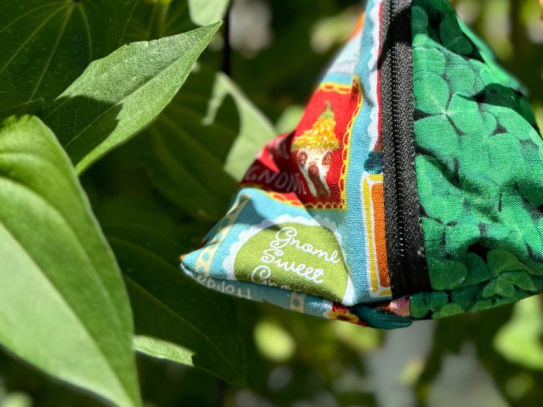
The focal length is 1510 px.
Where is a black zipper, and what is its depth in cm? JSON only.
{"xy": [401, 108], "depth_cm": 41.7}
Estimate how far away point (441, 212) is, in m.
0.407
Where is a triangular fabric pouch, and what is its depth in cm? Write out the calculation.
Pixel: (413, 175)
Endpoints: (205, 284), (531, 112)
Size in pixels = sqrt((531 - 205)**2 + (284 - 112)**2) = 369 px
Real size ~ 10.2 cm
Depth = focal length * real size / size in pixels = 1510 * 10.2 / 369 = 41.7 cm
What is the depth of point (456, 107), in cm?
42.0
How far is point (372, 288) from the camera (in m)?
0.408
